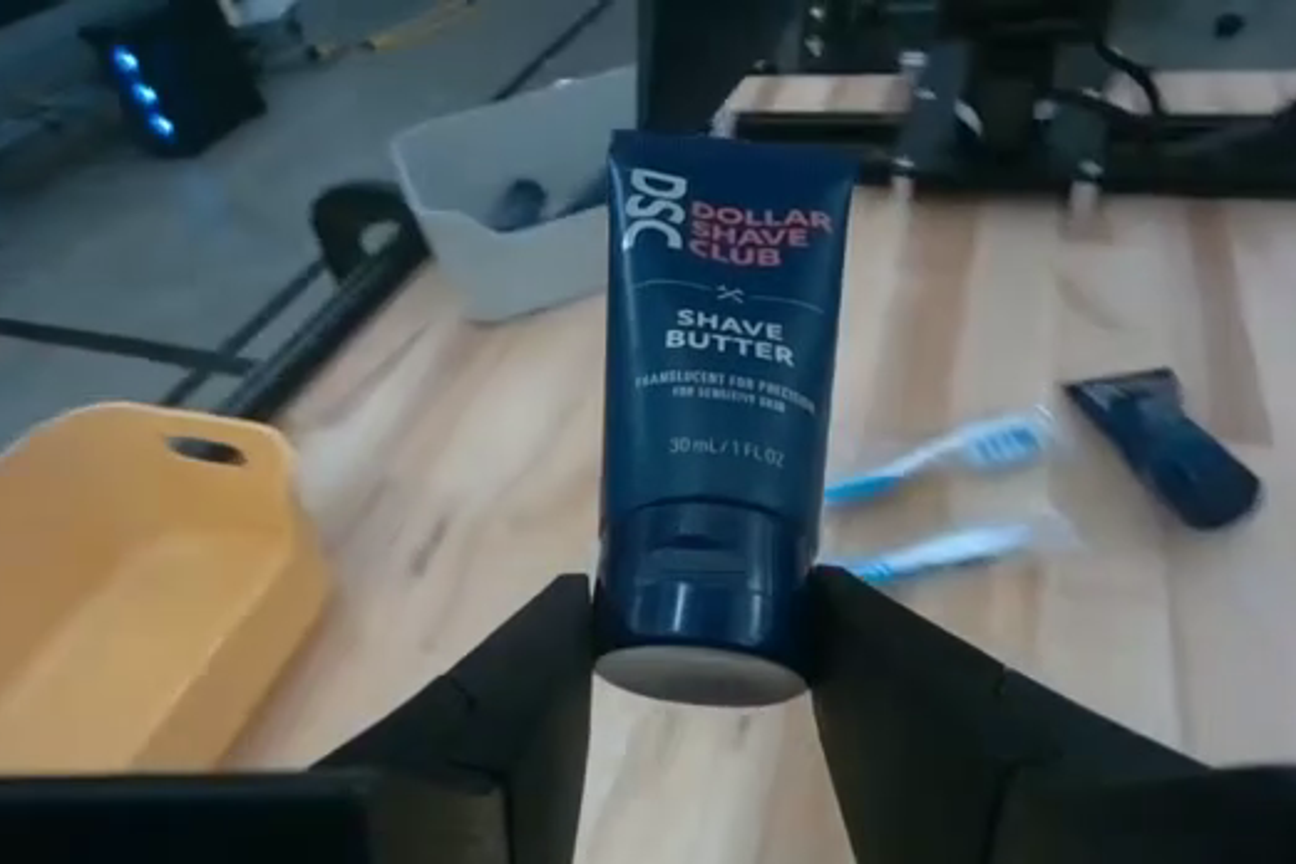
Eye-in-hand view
The toothbrush seen at 1004,443 sits 14 inches from the camera.
The cap seen at 701,612 sits 4 inches from the camera.
The dark navy tube seen at 728,209 sits 4 inches from the camera.
The physical width of the cap seen at 701,612 comes out to 1 inch.
The physical width of the dark navy tube seen at 728,209 comes out to 1 inch.
Taking depth into account, the toothbrush seen at 1004,443 and the dark navy tube seen at 728,209 are 12 inches apart.
A ruler laid along the dark navy tube seen at 728,209 would read about 3 inches.
